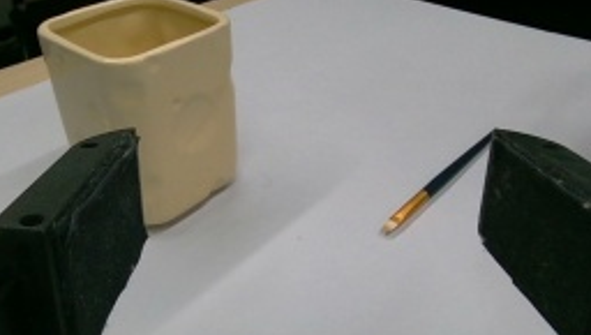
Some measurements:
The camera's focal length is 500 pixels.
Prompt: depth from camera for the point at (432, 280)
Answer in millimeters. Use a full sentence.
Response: The z-distance from the camera to the point at (432, 280) is 269 millimeters.

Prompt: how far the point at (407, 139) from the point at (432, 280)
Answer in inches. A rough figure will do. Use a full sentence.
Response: The Euclidean distance from the point at (407, 139) to the point at (432, 280) measures 5 inches.

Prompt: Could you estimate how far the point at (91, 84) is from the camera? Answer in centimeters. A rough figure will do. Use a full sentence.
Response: The estimated depth of the point at (91, 84) from the camera is 24 centimeters.

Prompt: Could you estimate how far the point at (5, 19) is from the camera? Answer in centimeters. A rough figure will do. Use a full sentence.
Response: The point at (5, 19) sits 161 centimeters from the camera.

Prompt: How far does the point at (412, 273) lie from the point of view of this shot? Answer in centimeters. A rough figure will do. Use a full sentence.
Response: Relative to the camera, the point at (412, 273) sits at a depth of 27 centimeters.

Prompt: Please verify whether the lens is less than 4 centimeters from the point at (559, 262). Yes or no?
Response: no

